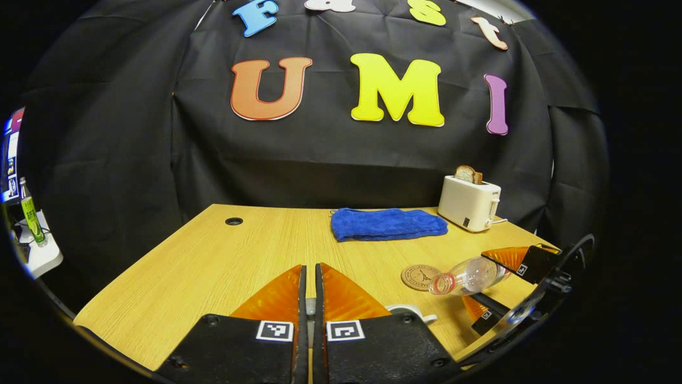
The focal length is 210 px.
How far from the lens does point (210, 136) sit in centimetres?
58.7

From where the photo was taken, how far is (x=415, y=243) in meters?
0.485

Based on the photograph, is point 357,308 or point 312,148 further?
point 312,148

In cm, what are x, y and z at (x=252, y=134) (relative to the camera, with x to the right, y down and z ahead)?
(-29.4, -22.1, 61.5)

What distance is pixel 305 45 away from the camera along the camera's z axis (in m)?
0.586

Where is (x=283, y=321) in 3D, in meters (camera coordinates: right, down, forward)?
(-0.024, 0.070, 0.075)

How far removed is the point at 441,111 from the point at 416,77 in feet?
0.541

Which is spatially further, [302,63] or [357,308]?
[302,63]

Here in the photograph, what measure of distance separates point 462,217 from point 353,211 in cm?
35.1

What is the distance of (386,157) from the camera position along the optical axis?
26.14 inches

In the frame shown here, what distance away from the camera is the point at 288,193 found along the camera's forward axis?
2.235 ft

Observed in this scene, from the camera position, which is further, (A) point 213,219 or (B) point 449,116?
(B) point 449,116

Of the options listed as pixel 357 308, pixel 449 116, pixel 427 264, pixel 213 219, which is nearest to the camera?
pixel 357 308

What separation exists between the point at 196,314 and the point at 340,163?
0.597m

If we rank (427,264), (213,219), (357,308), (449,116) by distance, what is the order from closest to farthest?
(357,308)
(427,264)
(213,219)
(449,116)

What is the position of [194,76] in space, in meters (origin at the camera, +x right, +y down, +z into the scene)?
(-0.548, -0.506, 0.512)

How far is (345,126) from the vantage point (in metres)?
0.641

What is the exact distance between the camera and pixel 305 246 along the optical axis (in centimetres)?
44.6

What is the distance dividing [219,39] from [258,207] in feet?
2.727

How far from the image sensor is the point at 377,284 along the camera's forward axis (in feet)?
1.087

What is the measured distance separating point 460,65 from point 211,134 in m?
1.045

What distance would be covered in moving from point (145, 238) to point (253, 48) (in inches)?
36.49

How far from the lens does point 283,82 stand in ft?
1.988
